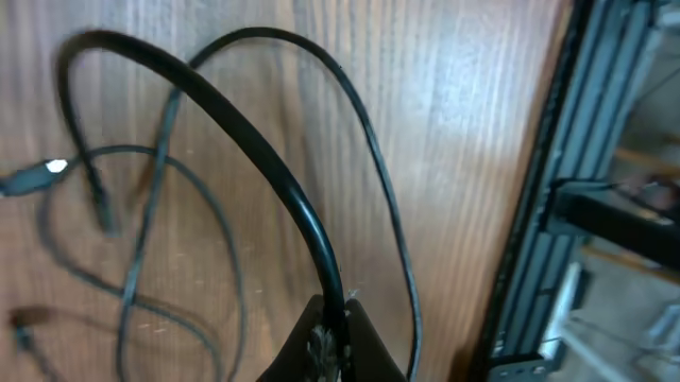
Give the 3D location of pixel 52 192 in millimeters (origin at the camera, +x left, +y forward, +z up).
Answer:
(166, 196, 0)

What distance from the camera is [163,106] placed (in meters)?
0.196

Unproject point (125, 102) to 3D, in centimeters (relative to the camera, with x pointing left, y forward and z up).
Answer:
(12.0, 19.1, 5.0)

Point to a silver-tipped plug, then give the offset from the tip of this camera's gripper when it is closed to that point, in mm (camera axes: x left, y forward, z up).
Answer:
[51,167], offset (161, 96, 48)

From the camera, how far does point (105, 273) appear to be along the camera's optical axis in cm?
21.9

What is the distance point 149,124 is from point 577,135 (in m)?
0.295

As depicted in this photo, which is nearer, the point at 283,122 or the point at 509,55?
the point at 283,122

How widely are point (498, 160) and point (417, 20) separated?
0.407 feet

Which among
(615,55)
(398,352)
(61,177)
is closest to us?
(61,177)

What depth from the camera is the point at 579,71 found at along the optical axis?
24.3cm

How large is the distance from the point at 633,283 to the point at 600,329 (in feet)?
0.938

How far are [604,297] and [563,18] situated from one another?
196.7 cm

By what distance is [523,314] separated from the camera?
0.309 meters

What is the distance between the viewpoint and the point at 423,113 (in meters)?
0.239

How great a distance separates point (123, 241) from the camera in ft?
0.706

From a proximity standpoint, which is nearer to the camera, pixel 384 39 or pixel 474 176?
pixel 384 39

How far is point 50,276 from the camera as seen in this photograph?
0.691 feet

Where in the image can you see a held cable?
(255,159)

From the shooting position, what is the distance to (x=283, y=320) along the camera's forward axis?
26.6 cm
